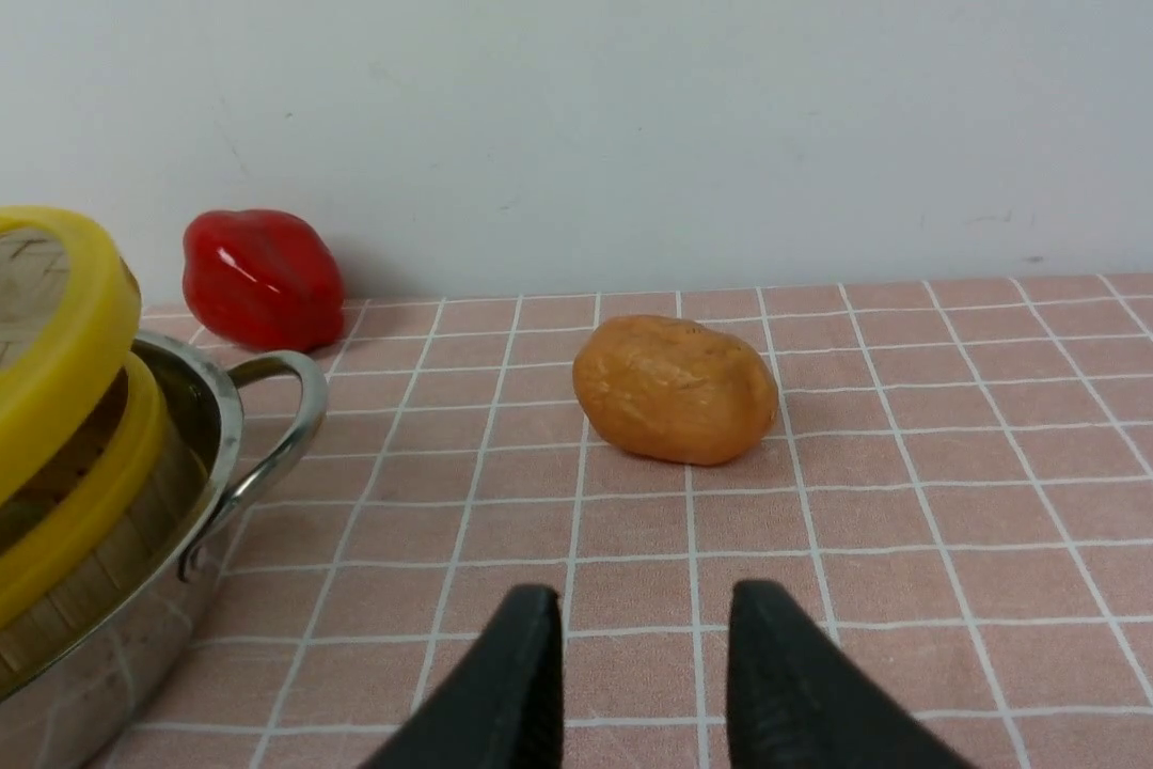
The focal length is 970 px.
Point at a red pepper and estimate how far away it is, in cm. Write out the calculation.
Location: (258, 278)
Endpoints: (183, 280), (343, 280)
Apparent size = 343 − 183 = 160 px
True size ≈ 8.6 cm
Depth = focal length × true size ÷ apparent size = 970 × 8.6 ÷ 160 = 52.1 cm
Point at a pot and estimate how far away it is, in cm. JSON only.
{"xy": [173, 599], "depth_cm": 31.0}
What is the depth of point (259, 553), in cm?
39.9
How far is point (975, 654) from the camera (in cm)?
32.4
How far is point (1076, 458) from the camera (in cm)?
41.0
